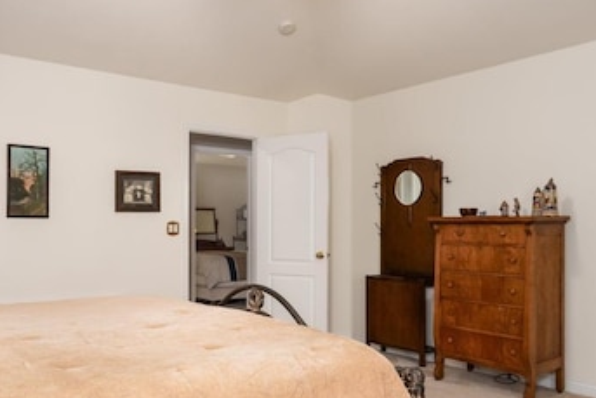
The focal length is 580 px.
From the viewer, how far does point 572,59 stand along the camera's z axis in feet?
13.8

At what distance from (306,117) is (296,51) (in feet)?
3.01

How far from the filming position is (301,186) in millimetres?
5360

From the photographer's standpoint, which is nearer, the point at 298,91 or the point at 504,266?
the point at 504,266

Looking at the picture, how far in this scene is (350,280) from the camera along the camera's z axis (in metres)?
5.72

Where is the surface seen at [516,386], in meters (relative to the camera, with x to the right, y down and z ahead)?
(1.63, 1.40, 4.25)

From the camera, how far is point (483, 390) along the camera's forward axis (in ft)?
13.6

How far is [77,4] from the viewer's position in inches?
158

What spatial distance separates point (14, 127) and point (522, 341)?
3.93 metres

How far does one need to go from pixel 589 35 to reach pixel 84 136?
3.85 metres

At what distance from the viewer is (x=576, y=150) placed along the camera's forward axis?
4.18m

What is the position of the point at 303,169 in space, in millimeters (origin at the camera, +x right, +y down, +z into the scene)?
(50, -271, 5373)

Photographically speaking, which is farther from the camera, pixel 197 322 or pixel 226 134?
pixel 226 134

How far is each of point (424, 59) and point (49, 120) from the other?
10.0ft

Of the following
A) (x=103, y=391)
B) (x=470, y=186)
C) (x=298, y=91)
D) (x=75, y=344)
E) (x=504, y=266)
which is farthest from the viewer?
(x=298, y=91)

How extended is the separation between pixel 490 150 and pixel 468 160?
221 millimetres

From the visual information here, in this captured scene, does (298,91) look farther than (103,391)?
Yes

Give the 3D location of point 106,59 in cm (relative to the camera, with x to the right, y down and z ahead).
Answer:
(-152, -110, 465)

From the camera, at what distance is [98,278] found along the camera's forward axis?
15.2 ft

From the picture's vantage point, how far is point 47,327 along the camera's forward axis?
6.74ft

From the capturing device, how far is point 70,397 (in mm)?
1242

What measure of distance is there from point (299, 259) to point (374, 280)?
72cm

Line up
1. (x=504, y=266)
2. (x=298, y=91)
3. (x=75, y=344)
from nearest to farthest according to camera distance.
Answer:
(x=75, y=344), (x=504, y=266), (x=298, y=91)
